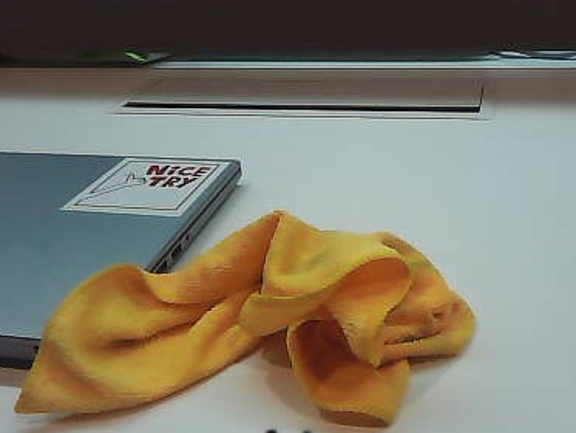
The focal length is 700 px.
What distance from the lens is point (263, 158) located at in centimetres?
59.4

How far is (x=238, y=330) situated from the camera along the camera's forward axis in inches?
14.69

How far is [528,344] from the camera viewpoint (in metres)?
0.351

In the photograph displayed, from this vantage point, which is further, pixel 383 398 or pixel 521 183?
pixel 521 183

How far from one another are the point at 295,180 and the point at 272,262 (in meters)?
0.202

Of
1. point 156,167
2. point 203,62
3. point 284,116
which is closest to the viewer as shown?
point 156,167

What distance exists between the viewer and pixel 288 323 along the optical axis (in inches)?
13.49

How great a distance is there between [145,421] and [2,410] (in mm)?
74

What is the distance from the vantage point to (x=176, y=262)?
458 mm

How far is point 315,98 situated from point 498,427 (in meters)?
0.466

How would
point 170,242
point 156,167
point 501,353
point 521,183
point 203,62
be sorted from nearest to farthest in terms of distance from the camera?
point 501,353 < point 170,242 < point 521,183 < point 156,167 < point 203,62

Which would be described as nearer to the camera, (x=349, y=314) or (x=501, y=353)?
(x=349, y=314)

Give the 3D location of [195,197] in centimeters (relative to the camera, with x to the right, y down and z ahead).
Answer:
(-6.4, -1.4, 49.6)

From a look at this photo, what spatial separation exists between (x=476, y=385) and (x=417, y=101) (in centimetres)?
39.8

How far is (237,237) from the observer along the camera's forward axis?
1.277 feet

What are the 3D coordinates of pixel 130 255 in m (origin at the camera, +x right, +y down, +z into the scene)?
(-0.094, 0.023, 0.436)

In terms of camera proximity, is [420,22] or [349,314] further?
[420,22]

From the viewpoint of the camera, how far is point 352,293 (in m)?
0.318

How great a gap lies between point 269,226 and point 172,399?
99mm

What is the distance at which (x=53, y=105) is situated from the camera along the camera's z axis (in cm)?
77.4

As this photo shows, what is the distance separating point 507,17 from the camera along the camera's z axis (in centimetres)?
70.1

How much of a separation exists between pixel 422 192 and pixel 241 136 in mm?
201

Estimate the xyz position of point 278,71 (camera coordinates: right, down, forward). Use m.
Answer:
(-0.011, -0.166, 0.804)
